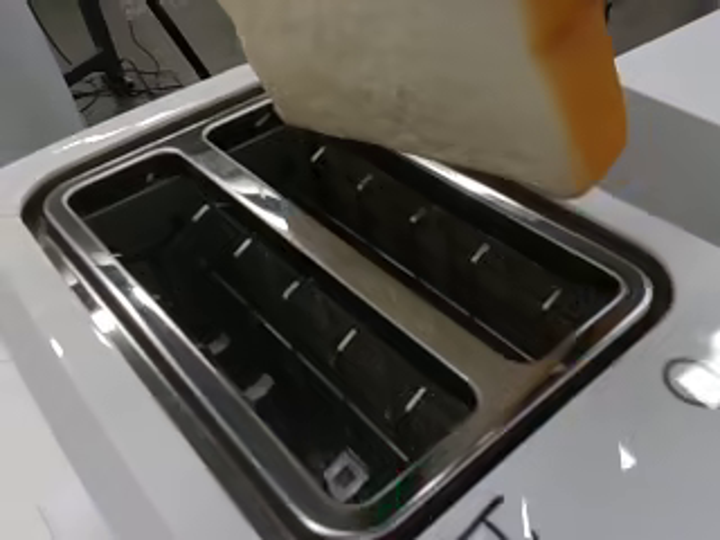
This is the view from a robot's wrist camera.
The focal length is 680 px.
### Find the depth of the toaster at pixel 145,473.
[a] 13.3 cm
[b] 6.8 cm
[a]

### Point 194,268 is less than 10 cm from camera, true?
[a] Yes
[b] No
[b]

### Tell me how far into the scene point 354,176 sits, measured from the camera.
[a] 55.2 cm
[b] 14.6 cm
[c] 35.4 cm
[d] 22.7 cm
[d]

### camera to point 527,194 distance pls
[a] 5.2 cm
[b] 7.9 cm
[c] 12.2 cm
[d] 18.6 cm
[d]

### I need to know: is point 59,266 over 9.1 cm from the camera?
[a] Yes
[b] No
[a]

